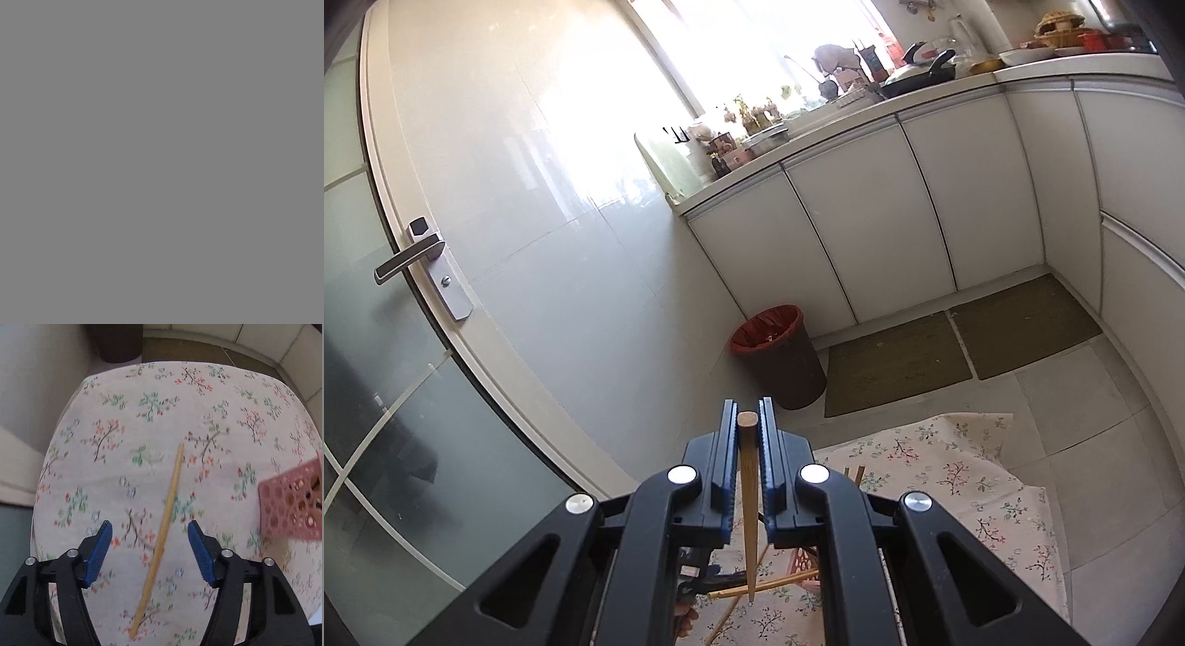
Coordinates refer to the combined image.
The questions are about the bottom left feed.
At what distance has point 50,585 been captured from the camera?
132 millimetres

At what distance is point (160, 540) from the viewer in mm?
156

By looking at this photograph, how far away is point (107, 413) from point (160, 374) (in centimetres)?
10.8

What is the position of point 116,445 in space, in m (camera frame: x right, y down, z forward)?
(-0.053, -0.047, 0.174)

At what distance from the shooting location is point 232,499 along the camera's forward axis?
169 mm

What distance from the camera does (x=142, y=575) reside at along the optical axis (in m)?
0.146

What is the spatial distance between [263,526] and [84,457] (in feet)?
0.814

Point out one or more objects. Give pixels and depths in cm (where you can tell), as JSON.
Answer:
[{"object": "pink perforated holder", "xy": [299, 502]}, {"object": "floral tablecloth", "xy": [151, 411], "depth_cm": 18.3}]

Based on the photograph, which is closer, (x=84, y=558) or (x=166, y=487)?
(x=84, y=558)

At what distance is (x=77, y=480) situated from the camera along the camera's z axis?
0.164 meters

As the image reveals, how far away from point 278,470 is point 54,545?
1.081 ft

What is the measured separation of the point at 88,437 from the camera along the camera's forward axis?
0.175m

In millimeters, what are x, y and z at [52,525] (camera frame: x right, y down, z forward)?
(-133, 50, 149)

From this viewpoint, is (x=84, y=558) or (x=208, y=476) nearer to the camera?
(x=84, y=558)

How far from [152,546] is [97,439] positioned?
145 millimetres

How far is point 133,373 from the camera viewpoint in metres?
0.193

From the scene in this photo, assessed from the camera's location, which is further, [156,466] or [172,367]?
[172,367]

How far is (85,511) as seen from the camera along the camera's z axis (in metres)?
0.157
